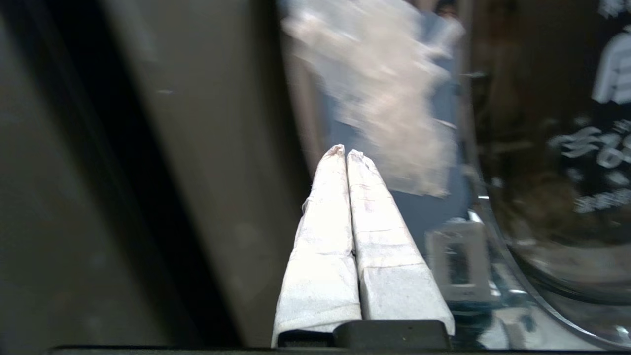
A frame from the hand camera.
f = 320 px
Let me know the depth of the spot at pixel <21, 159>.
0.176 meters
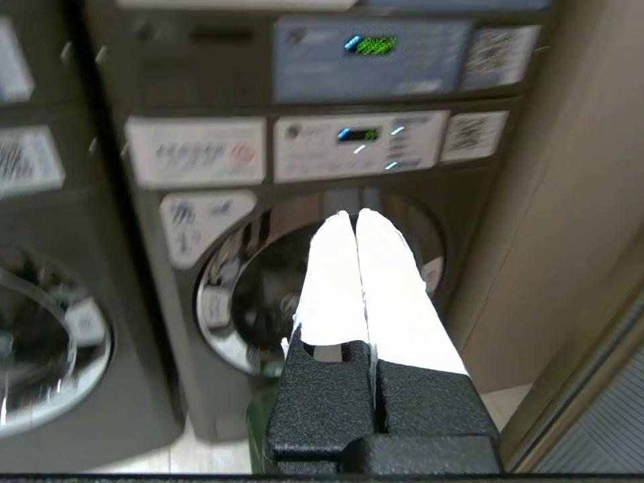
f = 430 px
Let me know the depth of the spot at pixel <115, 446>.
1.093 meters
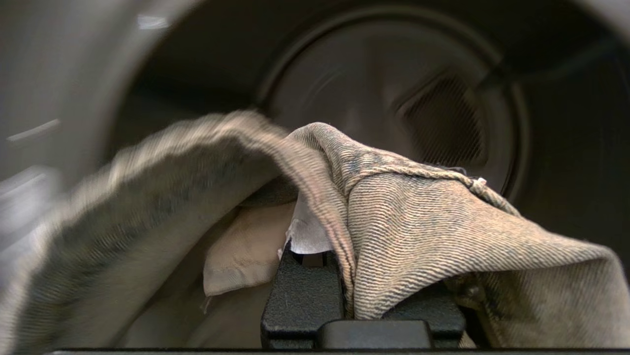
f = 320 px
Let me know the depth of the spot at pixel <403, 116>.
0.751 meters
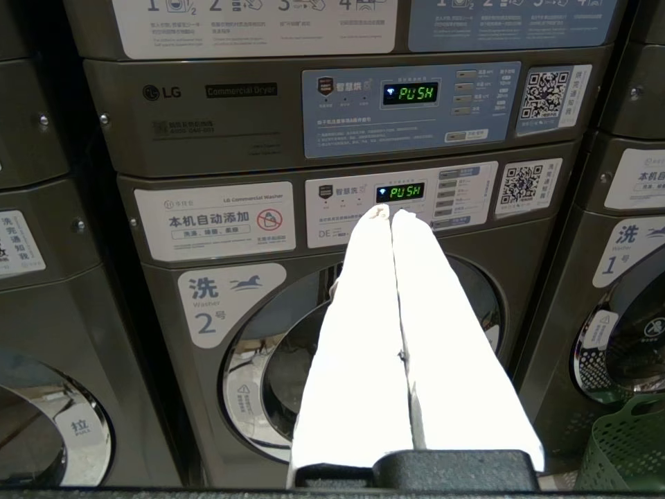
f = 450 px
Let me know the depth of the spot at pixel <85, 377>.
0.698 meters
